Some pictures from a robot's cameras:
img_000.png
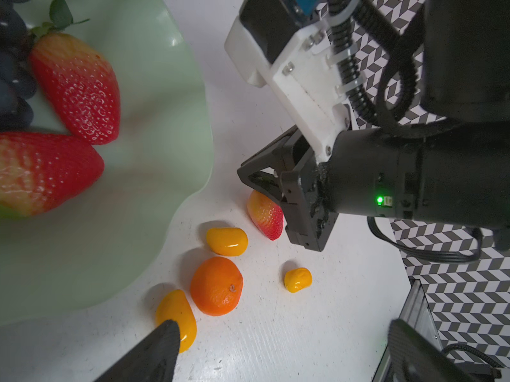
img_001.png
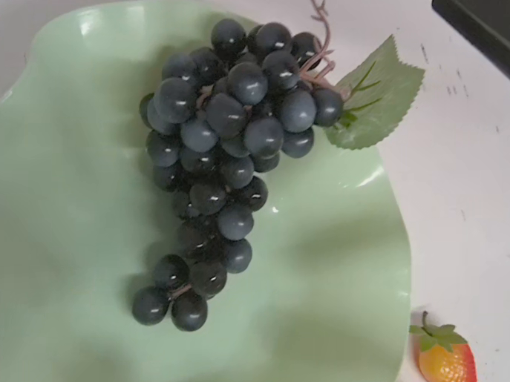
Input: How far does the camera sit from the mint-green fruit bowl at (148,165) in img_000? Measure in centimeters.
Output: Looks like 15.4 centimetres.
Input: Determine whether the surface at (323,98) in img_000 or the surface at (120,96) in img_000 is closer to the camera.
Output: The nearer one is the surface at (323,98) in img_000.
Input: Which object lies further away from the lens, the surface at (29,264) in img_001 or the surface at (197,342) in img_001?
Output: Looks like the surface at (197,342) in img_001.
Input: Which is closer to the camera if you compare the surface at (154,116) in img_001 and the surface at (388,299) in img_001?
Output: I'd say the surface at (154,116) in img_001.
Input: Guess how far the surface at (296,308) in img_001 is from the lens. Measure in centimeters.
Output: The surface at (296,308) in img_001 sits about 28.7 centimetres away.
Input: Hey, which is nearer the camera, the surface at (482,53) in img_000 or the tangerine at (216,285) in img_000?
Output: the surface at (482,53) in img_000
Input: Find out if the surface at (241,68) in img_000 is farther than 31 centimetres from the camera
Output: No
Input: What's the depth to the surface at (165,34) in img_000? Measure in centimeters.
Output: I'd estimate 15.4 centimetres.
